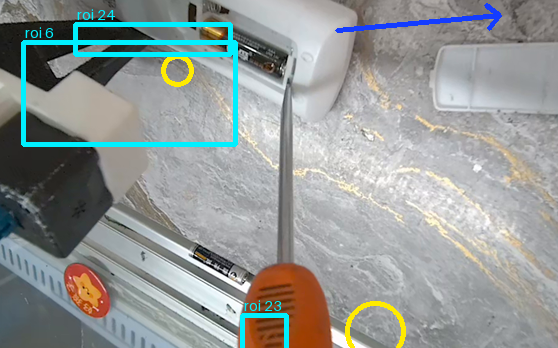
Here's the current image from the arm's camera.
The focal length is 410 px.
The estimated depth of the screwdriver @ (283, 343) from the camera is 85 millimeters.
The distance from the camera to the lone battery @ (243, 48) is 190 millimeters.
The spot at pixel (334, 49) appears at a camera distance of 171 millimeters.
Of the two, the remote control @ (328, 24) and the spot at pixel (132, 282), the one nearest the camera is the remote control @ (328, 24).
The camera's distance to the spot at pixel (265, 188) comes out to 235 millimeters.
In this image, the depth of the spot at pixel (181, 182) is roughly 264 millimeters.
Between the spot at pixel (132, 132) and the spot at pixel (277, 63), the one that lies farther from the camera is the spot at pixel (277, 63).
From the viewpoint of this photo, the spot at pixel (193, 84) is 236 millimeters away.
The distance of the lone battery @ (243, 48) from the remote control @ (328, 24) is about 44 millimeters.
